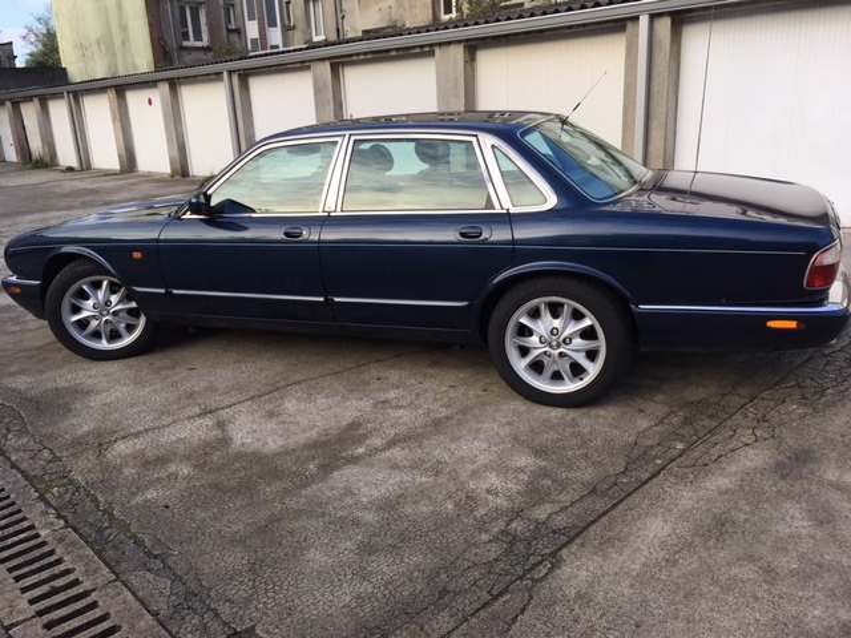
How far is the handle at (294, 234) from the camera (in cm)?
358.0
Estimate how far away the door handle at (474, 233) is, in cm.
321.6
